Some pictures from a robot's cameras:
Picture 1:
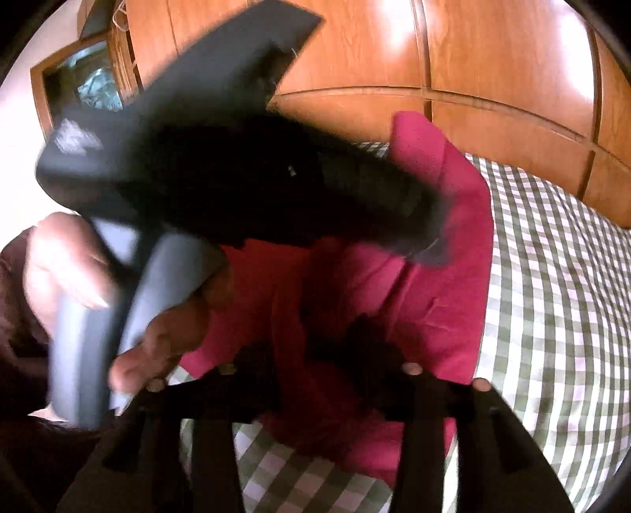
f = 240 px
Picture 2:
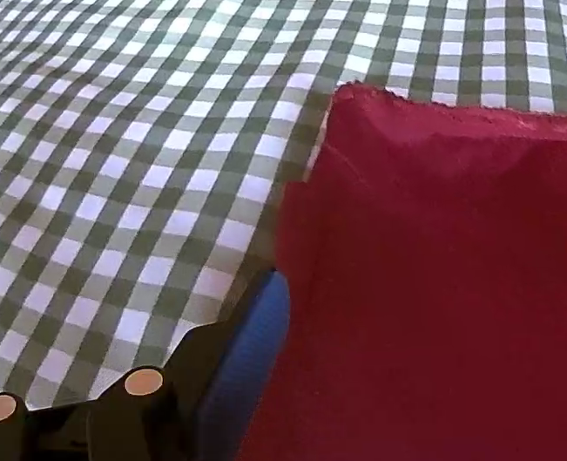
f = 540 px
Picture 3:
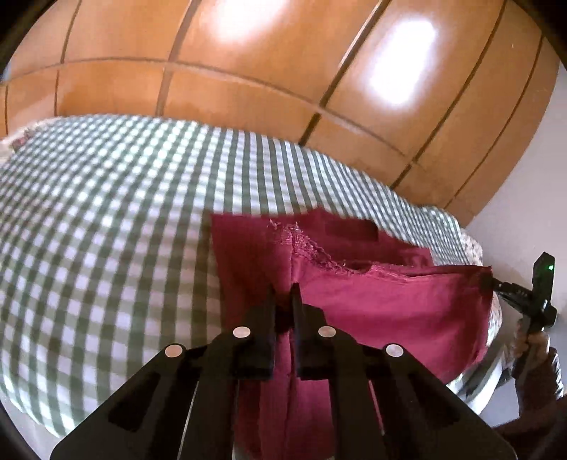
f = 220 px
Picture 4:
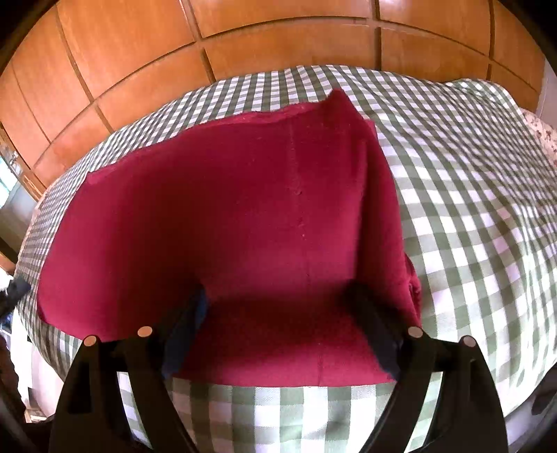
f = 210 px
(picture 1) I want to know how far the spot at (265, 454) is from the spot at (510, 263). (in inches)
11.8
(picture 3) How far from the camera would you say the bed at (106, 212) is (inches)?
8.3
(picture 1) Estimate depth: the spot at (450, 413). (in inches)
2.7
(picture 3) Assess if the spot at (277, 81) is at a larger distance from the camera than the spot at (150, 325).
yep
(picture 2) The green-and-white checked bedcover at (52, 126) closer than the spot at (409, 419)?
nope
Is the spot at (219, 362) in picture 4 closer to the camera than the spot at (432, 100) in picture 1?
yep
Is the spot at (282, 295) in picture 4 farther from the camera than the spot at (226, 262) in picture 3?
nope
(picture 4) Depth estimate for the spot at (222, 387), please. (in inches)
4.4
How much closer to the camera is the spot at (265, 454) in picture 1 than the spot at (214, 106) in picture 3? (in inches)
12.7
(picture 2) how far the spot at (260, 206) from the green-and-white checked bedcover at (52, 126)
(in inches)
6.3
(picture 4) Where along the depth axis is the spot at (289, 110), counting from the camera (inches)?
7.3
